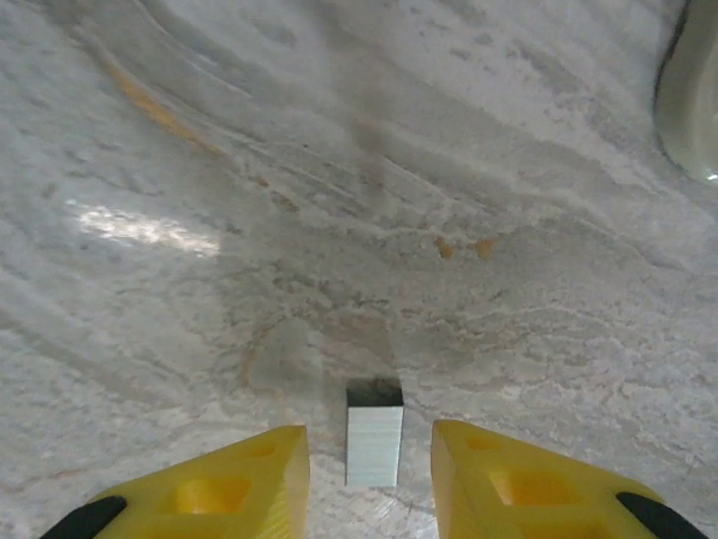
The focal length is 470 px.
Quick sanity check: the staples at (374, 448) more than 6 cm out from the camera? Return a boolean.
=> True
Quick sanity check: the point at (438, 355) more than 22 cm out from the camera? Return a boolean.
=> False
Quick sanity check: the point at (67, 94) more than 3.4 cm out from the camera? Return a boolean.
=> True
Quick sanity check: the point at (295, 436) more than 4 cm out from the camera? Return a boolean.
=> True
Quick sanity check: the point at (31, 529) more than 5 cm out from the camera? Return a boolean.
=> True
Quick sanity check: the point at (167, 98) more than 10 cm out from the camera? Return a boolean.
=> False
